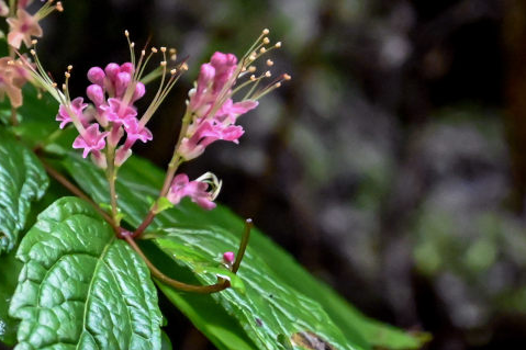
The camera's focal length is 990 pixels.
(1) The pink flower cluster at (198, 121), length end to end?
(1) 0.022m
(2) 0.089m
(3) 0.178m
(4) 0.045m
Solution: (4) 0.045m
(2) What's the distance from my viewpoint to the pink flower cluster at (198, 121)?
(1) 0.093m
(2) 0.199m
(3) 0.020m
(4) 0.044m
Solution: (2) 0.199m
